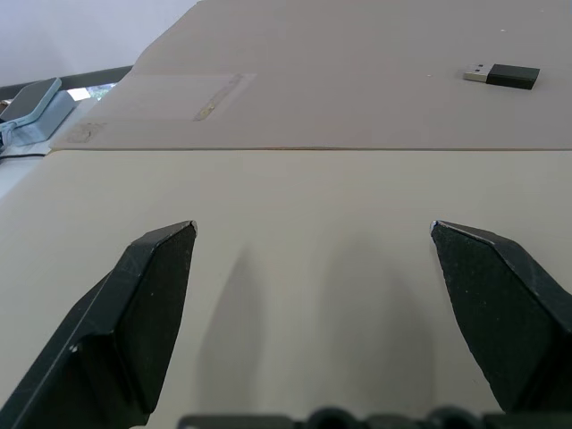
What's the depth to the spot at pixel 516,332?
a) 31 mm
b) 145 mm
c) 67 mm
c

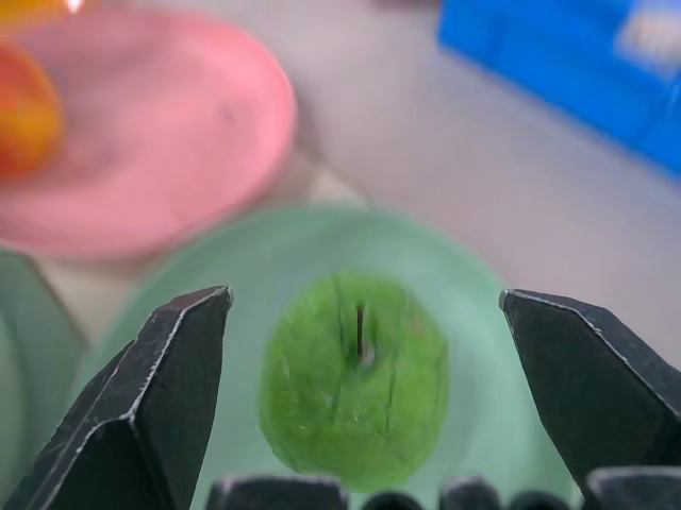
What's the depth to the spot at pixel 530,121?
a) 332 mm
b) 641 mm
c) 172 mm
a

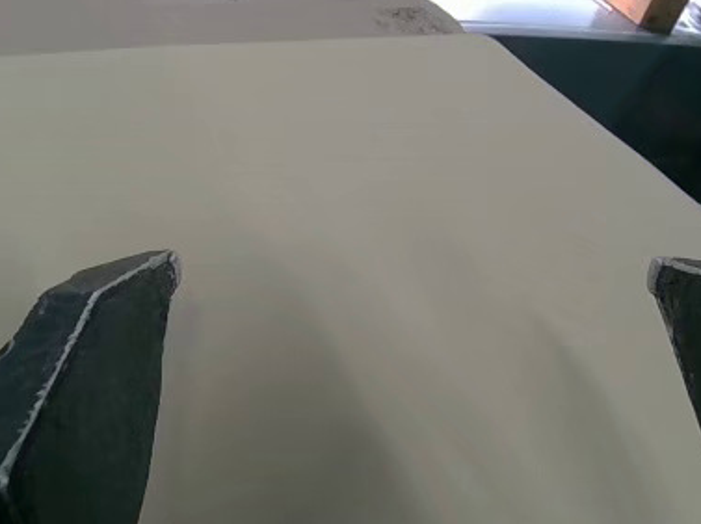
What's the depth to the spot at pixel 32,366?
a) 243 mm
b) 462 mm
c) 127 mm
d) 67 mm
d

